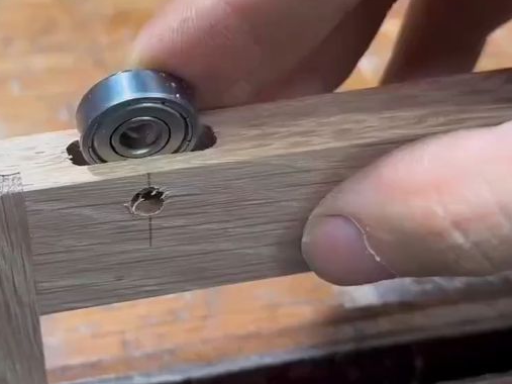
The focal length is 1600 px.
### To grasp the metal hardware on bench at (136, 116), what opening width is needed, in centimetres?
1.9

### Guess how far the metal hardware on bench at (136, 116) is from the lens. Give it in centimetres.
25.3

